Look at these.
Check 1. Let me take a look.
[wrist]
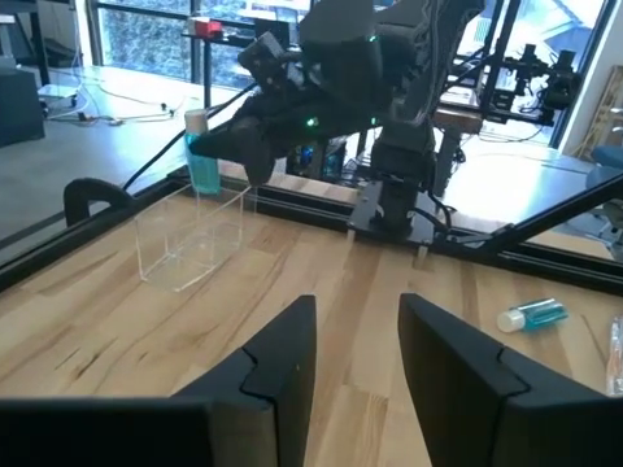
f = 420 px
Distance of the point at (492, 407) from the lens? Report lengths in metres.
0.059 m
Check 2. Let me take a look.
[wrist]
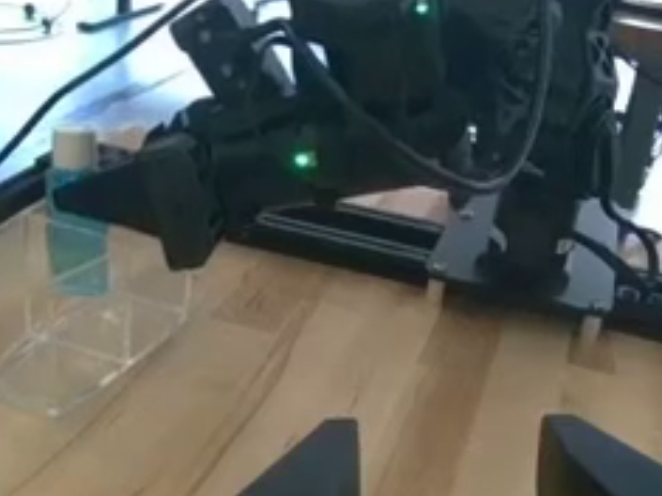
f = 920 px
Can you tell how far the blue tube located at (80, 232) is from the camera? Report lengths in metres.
0.487 m
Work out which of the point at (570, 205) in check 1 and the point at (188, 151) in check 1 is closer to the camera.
the point at (188, 151) in check 1
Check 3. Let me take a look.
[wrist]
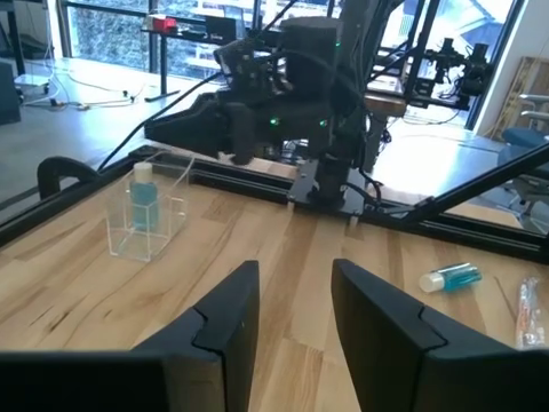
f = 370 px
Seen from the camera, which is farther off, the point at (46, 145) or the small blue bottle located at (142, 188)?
the point at (46, 145)
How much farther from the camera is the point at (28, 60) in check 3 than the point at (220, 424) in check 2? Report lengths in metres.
3.554 m
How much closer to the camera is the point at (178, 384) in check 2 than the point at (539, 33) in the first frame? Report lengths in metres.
2.842 m
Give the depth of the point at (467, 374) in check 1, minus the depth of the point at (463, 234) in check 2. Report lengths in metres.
-0.589 m
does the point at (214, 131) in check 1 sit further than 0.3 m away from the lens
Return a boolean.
true
